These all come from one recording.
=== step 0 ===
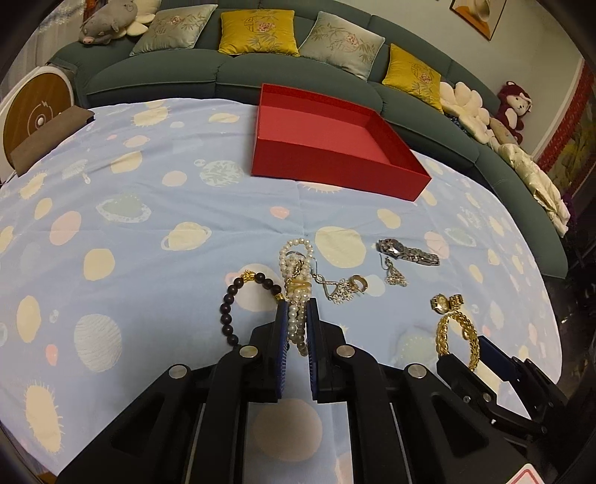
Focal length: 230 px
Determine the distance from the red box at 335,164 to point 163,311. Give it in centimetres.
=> about 22.7 centimeters
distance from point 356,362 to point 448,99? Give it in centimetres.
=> about 174.9 centimeters
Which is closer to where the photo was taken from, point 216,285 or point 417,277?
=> point 216,285
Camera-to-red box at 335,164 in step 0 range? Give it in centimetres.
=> about 24.9 centimeters
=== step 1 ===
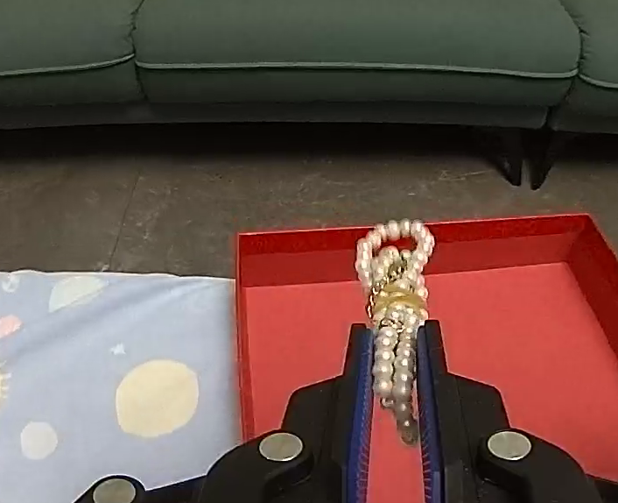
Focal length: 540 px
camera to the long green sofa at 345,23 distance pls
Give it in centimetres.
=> about 73.9 centimeters
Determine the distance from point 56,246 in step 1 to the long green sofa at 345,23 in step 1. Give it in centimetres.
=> about 62.4 centimeters
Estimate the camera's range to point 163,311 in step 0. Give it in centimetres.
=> about 14.5 centimeters
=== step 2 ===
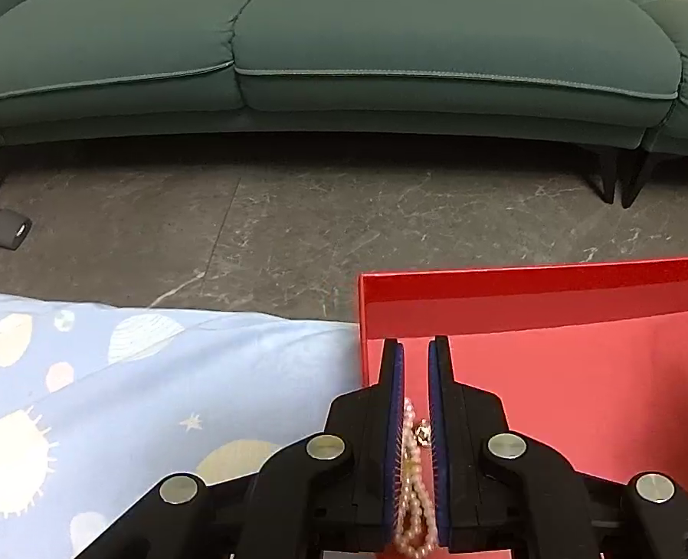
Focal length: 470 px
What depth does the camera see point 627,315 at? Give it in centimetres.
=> about 22.6 centimeters
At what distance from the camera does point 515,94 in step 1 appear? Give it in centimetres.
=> about 79.6 centimeters
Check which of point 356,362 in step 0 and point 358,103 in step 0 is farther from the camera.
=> point 358,103 in step 0
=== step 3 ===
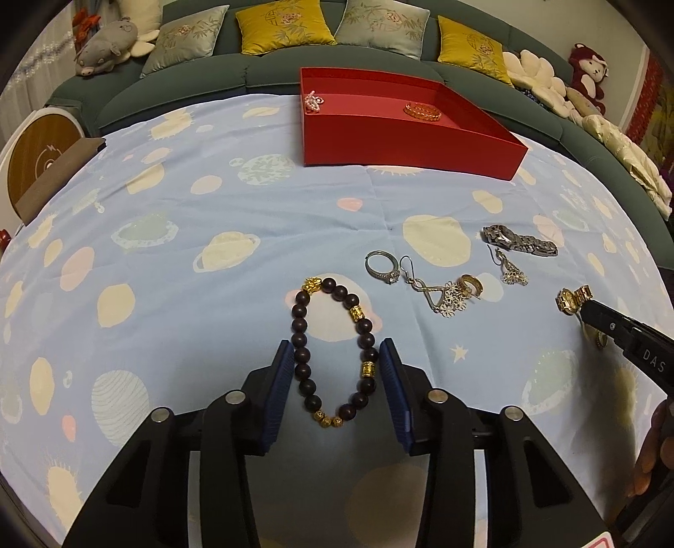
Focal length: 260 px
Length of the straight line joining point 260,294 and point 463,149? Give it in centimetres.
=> about 22.3 centimeters
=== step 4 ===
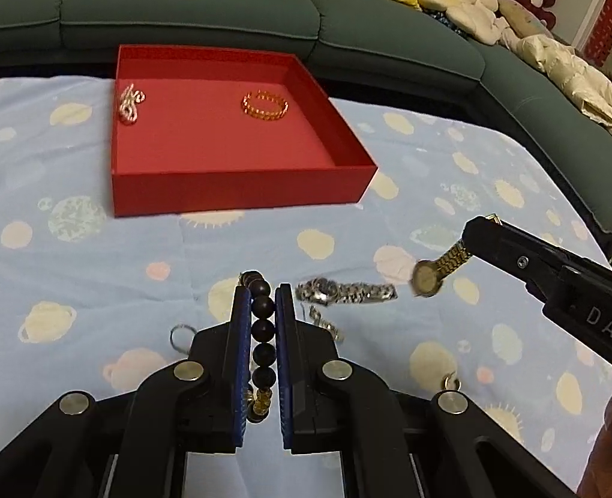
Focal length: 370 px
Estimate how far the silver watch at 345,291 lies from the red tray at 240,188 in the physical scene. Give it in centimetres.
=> about 12.3 centimeters
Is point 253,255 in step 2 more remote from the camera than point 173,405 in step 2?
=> yes
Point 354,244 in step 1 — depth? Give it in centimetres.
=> about 33.5 centimeters
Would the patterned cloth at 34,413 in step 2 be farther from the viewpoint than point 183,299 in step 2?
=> no
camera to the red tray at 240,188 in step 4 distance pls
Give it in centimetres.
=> about 30.4 centimeters
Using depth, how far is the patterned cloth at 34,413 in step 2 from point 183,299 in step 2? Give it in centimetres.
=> about 55.9 centimeters
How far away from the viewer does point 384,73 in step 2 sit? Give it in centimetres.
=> about 60.9 centimeters
